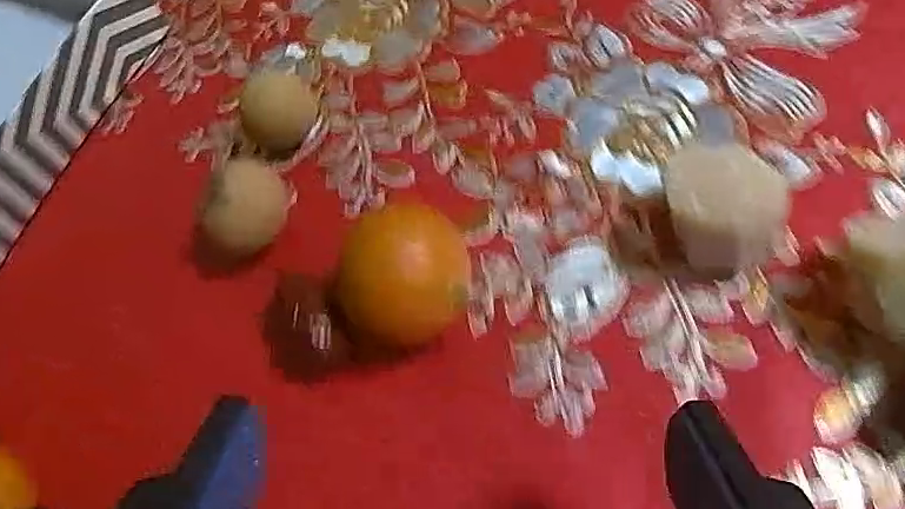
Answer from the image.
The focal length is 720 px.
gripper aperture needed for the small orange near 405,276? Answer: 3 centimetres
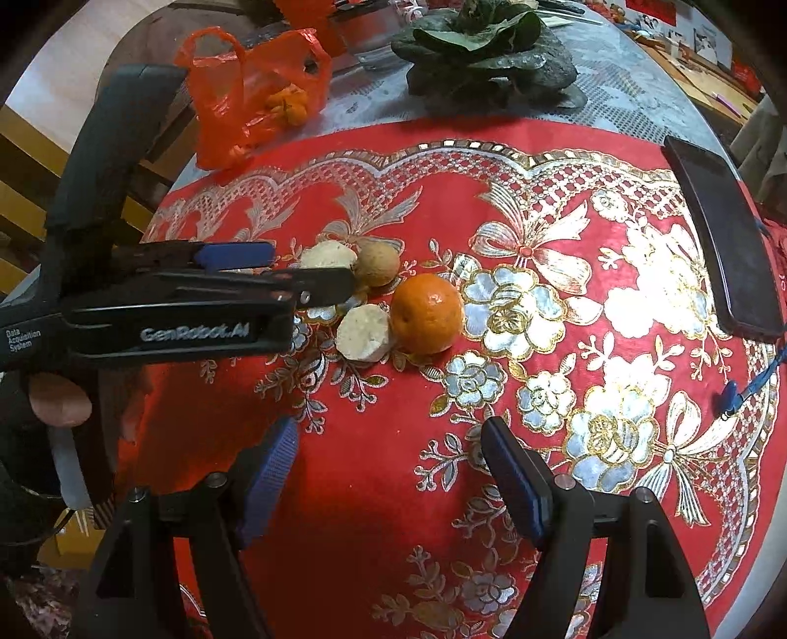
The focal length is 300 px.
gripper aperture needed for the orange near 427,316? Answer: 3 centimetres
